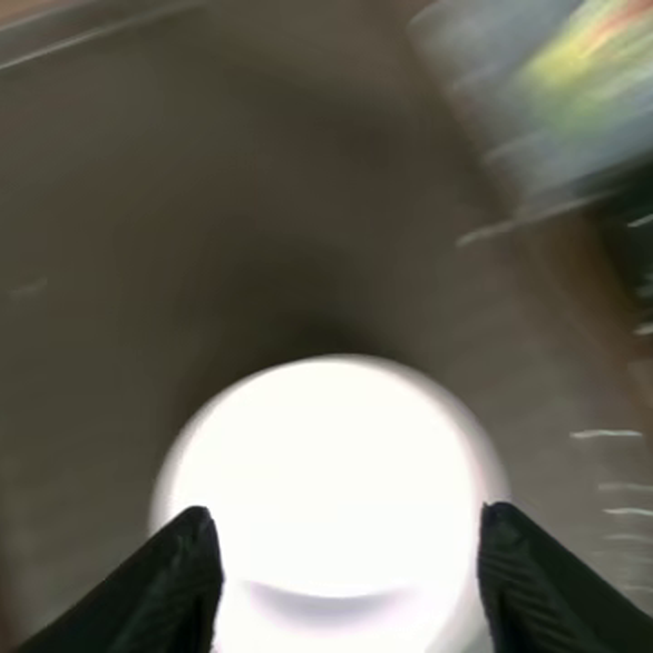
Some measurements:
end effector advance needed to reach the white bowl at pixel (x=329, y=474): 139 mm.
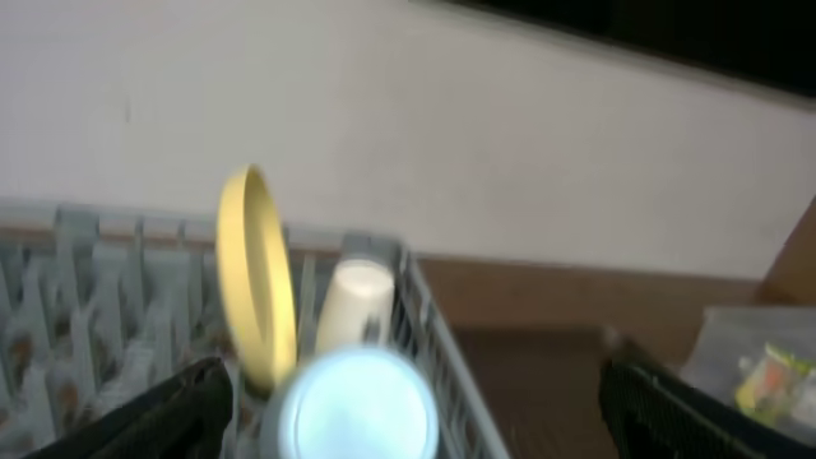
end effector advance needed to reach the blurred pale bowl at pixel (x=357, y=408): 102 mm.
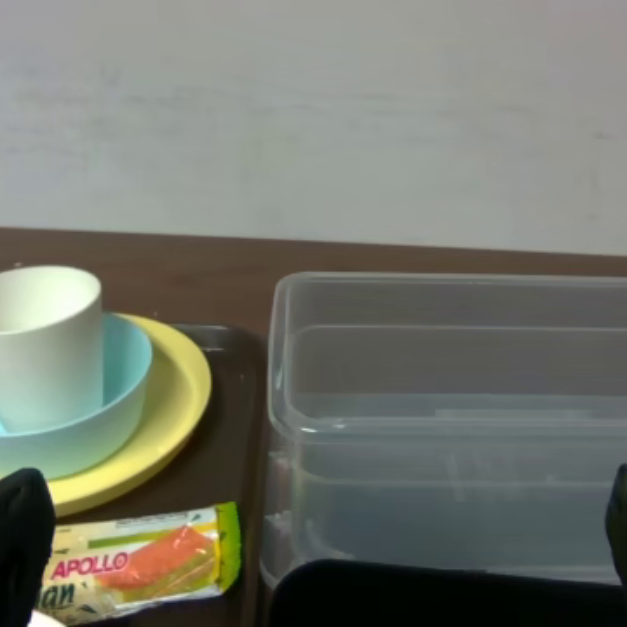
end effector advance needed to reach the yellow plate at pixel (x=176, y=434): 193 mm.
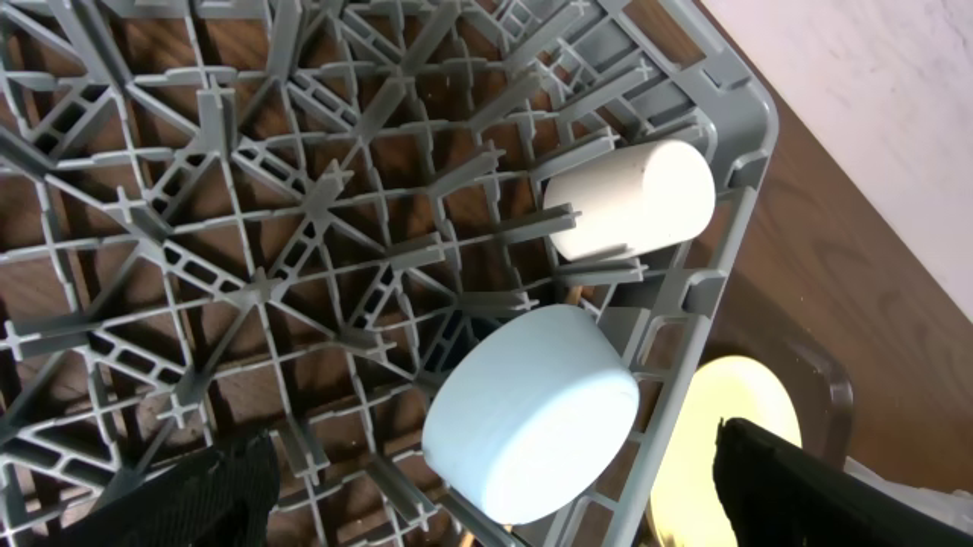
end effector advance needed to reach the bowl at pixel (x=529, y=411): 93 mm.
